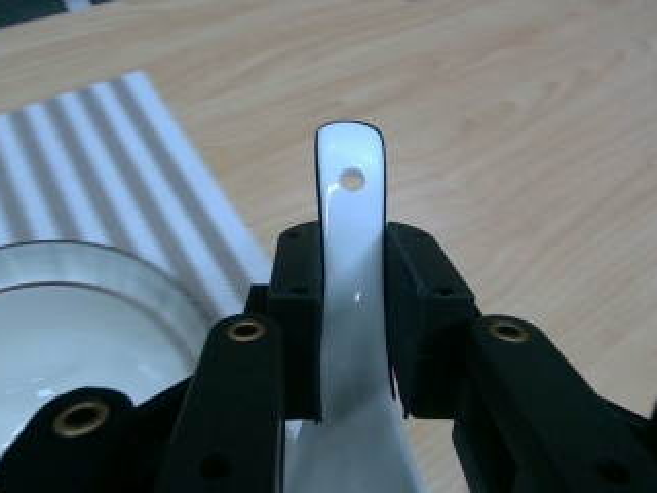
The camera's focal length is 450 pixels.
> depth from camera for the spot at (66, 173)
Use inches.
10.6 in
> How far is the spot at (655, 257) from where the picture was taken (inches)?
11.0 in
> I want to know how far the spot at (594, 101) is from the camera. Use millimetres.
347 mm
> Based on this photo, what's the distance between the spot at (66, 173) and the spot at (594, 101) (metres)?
0.380 m
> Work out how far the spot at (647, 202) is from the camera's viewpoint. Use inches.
11.8 in
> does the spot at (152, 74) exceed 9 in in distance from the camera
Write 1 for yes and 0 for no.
1
